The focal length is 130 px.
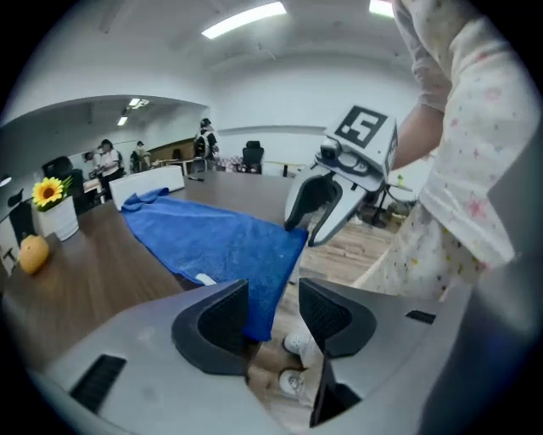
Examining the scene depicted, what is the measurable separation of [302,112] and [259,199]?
2.641 metres

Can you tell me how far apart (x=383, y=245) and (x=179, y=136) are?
216.81 inches

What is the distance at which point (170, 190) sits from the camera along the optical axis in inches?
15.43

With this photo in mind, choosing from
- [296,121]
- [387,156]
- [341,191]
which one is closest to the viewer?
[387,156]

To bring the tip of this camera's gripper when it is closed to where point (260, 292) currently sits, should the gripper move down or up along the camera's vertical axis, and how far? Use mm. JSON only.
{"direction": "down", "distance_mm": 22}

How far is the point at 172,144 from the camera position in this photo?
10.604 ft

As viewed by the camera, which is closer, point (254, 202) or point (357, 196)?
point (357, 196)

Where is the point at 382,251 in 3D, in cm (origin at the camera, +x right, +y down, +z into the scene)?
(125.4, 40.0, 120.5)

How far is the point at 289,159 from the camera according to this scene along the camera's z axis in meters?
2.582

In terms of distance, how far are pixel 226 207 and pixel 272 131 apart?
2795 mm

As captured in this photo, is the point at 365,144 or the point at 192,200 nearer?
the point at 365,144

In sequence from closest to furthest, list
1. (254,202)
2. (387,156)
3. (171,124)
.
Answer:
(387,156), (254,202), (171,124)

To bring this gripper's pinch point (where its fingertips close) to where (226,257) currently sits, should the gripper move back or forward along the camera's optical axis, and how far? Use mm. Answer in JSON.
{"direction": "forward", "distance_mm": 39}

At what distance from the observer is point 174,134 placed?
3091 millimetres

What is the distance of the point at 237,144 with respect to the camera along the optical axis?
9.156ft

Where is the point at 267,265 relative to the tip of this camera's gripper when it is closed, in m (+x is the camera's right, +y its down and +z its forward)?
(-0.016, 0.002, 0.033)

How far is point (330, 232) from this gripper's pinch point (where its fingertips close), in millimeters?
77

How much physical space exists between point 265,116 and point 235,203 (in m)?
2.865

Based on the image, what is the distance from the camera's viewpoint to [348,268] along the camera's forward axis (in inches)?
40.23

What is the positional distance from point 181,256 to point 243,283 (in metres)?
0.116

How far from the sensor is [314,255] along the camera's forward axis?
1.175 metres

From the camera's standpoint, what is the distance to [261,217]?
0.249 metres

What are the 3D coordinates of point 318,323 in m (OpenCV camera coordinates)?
(0.030, 0.072, 0.070)

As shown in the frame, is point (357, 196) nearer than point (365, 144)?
No

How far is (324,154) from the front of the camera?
15.6 cm

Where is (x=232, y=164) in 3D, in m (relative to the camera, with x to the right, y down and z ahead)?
(-0.900, -1.158, 2.601)

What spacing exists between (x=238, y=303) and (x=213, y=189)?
0.433 meters
